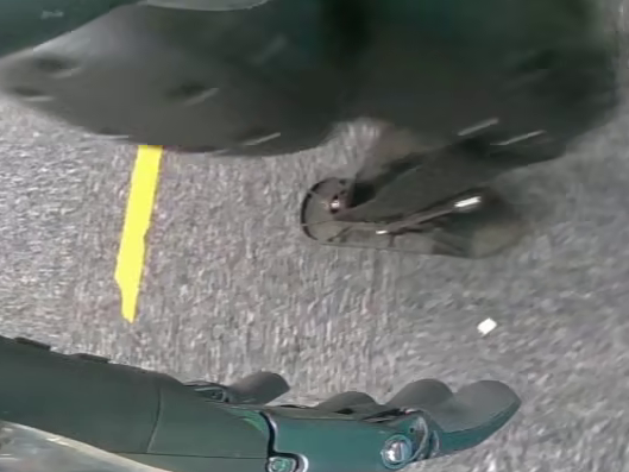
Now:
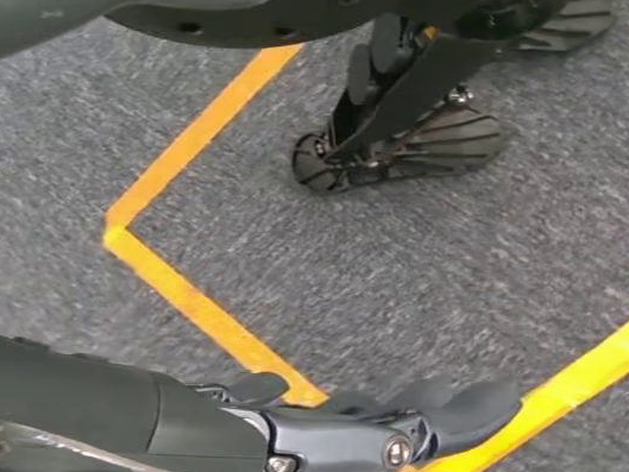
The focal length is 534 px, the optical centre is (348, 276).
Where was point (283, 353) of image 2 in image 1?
hidden
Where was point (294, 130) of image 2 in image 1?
[307, 170]
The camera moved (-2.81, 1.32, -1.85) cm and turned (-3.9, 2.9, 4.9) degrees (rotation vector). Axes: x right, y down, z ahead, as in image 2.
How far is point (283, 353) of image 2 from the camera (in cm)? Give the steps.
In image 1: hidden, so can't triangulate
Estimated depth ≈ 61.4 cm
